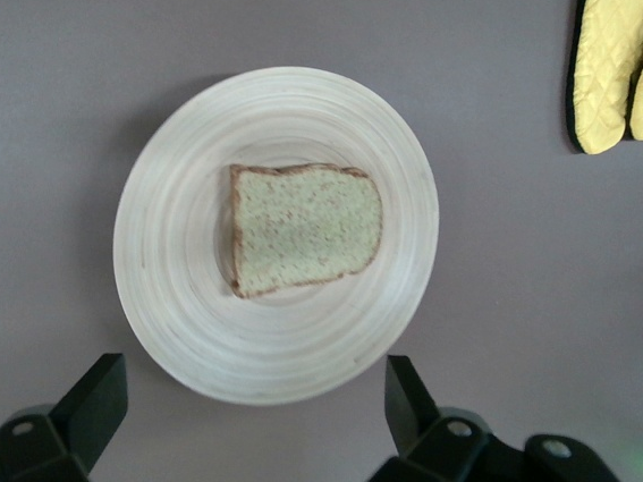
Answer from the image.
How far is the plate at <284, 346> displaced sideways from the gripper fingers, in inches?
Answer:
right 0.4 inches
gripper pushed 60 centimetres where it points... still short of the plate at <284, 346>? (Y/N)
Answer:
N
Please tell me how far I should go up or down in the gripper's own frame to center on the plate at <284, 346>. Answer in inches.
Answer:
down 3.4 inches
